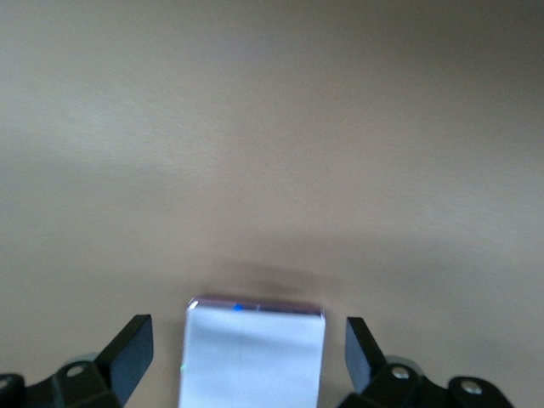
pointing at the phone at 254,357: required horizontal and vertical move
Use millimeters. right 0 mm; down 23 mm
how far ahead of the gripper tips is the phone at 254,357 along its axis
Use millimeters. 9 mm
